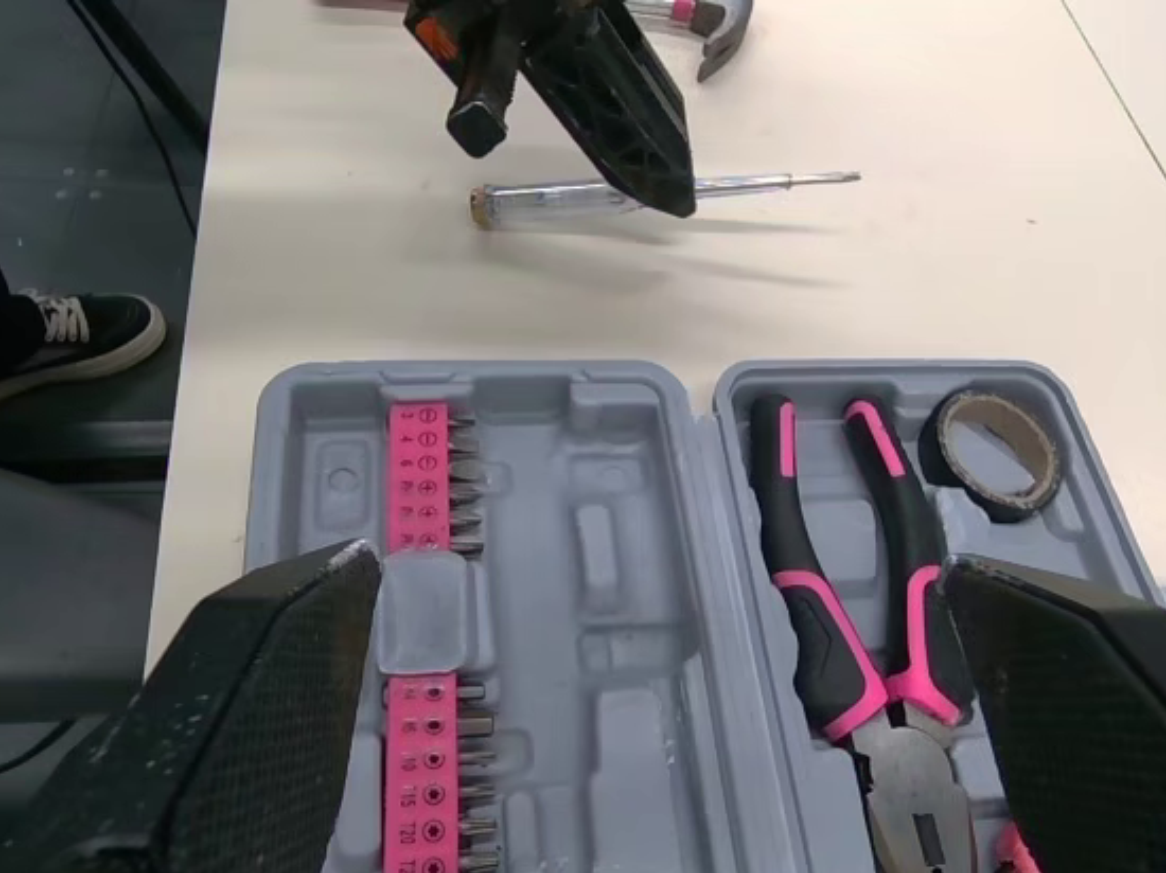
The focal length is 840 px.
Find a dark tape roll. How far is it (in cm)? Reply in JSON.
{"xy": [976, 407], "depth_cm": 25.9}
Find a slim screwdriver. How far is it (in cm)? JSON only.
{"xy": [533, 202], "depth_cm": 29.0}
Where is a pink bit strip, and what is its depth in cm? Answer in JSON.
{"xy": [868, 412], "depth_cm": 24.8}
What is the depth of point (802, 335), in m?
0.280
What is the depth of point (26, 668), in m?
0.310
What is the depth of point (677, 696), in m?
0.206
